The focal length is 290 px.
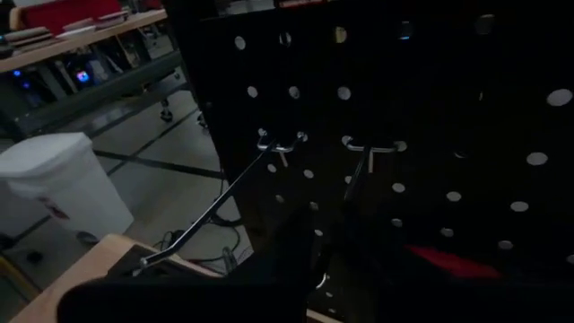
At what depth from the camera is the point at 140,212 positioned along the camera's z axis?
1948 mm

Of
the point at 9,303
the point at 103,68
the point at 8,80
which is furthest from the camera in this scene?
the point at 103,68

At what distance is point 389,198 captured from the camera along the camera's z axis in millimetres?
214

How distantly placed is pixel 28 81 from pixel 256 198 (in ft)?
7.46

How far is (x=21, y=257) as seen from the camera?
5.690ft

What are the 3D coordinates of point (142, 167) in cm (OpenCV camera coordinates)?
(-122.1, 3.7, 240.6)

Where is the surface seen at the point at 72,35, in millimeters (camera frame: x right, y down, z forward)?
(-1376, -808, 1822)

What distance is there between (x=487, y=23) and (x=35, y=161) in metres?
1.89

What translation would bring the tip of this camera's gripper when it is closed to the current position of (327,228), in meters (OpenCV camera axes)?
(0.025, 0.041, 0.155)

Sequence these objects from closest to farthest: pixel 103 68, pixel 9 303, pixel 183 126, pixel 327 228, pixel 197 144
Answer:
1. pixel 327 228
2. pixel 9 303
3. pixel 103 68
4. pixel 197 144
5. pixel 183 126

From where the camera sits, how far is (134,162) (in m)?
2.49

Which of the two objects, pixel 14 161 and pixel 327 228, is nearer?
pixel 327 228

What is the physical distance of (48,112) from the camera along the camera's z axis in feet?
6.01

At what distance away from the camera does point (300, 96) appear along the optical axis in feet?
0.67

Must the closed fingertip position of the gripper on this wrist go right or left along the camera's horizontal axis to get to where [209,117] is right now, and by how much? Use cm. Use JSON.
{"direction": "left", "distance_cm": 8.1}

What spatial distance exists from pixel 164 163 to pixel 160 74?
727 mm

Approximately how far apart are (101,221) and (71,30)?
1.24 meters

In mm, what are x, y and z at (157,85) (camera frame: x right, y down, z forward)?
(-1203, -705, 2644)

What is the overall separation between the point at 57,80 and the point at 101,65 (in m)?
0.32

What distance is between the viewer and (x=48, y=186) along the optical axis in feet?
4.85

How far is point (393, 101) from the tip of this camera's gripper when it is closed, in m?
0.10

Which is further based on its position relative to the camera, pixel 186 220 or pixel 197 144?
pixel 197 144

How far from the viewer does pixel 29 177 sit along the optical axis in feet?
4.63

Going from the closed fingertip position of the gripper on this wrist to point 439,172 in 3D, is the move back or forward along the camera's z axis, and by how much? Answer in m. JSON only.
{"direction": "forward", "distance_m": 0.075}

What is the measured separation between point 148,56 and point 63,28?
1.904 feet

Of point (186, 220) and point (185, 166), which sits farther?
point (185, 166)

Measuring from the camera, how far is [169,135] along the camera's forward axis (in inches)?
108.93
